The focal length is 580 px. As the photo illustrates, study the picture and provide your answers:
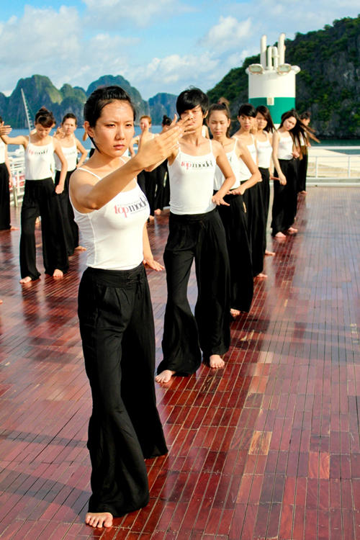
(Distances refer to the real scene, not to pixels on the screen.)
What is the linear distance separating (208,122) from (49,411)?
283 cm

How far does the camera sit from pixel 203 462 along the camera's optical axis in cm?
328

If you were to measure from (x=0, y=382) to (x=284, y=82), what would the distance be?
1511 cm

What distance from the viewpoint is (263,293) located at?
6.60 metres

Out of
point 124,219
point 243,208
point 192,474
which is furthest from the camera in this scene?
point 243,208

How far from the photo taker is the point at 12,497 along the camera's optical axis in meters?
3.03

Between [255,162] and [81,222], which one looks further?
[255,162]

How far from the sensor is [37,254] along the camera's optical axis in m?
8.96

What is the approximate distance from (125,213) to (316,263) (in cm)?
573

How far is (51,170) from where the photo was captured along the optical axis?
768cm

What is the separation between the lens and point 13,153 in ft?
57.7

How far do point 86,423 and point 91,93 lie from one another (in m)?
2.14

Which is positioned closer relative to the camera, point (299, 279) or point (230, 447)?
point (230, 447)

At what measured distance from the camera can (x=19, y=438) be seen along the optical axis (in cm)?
361

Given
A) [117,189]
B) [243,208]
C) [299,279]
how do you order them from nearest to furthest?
[117,189] → [243,208] → [299,279]

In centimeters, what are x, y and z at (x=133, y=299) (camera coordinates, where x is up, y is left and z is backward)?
(-14, 22, -278)

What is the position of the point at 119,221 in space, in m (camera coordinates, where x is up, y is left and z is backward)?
(0.21, 0.27, -2.57)

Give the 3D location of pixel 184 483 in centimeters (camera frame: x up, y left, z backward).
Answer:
(-113, -2, -308)

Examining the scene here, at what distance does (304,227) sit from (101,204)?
28.3ft

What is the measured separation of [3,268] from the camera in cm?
805

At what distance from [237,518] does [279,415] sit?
3.57 ft

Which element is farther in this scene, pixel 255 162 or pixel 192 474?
pixel 255 162

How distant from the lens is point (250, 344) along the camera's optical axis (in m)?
5.09
